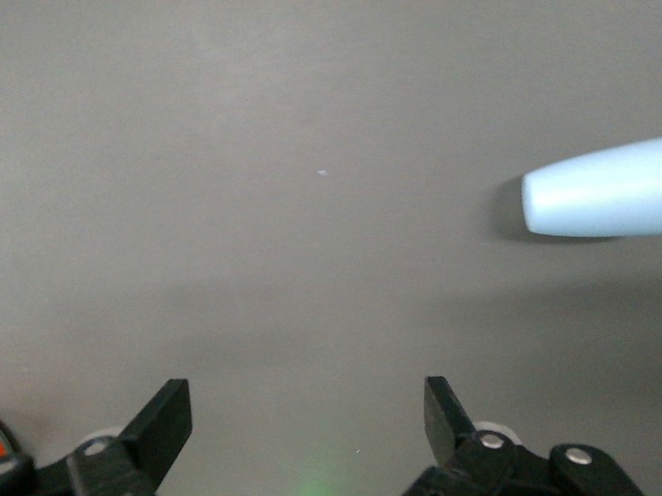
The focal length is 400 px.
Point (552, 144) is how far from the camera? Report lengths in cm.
Roughly 36.2 cm from the viewpoint.
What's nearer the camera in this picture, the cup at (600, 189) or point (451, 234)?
Pretty sure it's the cup at (600, 189).
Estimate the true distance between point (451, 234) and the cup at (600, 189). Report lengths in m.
Estimated: 0.133 m.
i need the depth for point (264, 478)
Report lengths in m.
0.558 m, roughly.
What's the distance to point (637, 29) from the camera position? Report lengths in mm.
325 mm from the camera.
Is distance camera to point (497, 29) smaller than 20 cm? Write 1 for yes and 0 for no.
0
